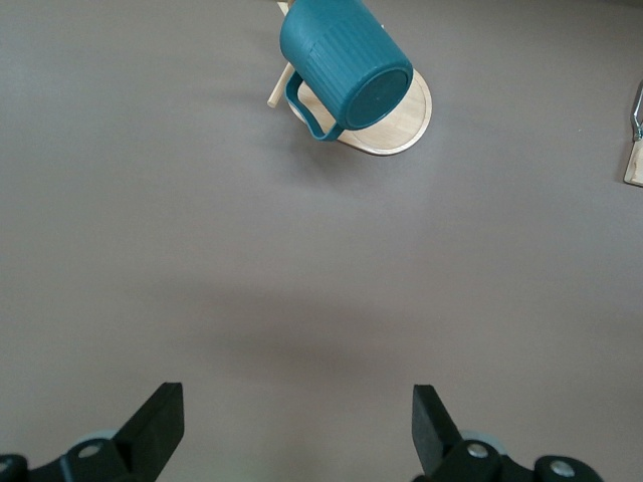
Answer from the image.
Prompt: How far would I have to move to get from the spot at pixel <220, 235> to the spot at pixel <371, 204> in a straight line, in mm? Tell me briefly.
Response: roughly 231 millimetres

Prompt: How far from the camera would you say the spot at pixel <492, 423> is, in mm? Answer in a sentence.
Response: The camera is 624 millimetres from the spot at pixel <492, 423>.

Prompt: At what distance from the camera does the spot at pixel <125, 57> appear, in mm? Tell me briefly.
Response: About 558 millimetres.

